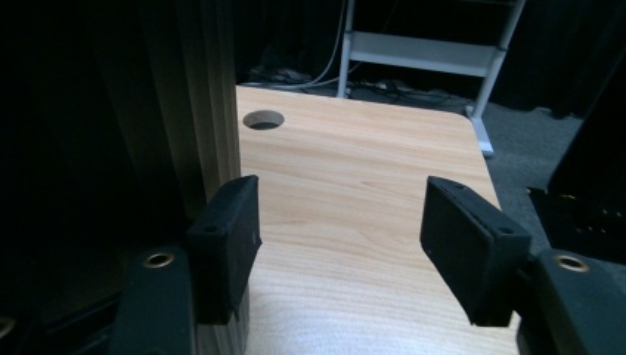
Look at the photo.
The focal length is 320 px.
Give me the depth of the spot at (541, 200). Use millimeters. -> 1225 mm
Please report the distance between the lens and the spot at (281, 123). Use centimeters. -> 38.4 cm
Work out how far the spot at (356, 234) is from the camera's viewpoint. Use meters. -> 0.250 m
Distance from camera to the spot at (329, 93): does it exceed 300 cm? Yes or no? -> no
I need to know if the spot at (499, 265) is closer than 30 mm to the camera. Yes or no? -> no
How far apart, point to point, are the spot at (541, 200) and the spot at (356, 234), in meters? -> 1.292 m
